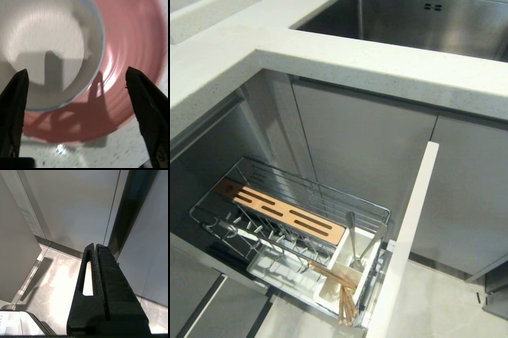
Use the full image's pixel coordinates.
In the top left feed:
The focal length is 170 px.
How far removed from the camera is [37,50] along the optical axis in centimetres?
19.0

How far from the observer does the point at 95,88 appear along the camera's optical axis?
0.648 feet

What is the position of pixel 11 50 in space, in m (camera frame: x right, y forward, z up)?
(-0.083, 0.189, 0.038)

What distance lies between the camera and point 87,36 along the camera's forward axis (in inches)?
7.30

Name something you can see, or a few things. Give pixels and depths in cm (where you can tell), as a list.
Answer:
- wide pink round plate (131, 38)
- small cream-white round bowl (30, 38): 19.0 cm

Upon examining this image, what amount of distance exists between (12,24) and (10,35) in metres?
0.012

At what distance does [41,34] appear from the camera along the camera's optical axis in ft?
0.622

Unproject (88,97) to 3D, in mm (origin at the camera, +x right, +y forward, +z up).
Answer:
(4, 197, -15)

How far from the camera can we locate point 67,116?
0.641 ft

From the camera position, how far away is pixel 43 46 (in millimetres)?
190

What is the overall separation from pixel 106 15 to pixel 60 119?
0.422 feet

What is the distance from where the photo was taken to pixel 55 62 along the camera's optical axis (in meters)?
0.191

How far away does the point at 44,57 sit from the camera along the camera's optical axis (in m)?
0.191

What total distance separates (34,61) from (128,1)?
0.400 ft

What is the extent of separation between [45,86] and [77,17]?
0.269 ft
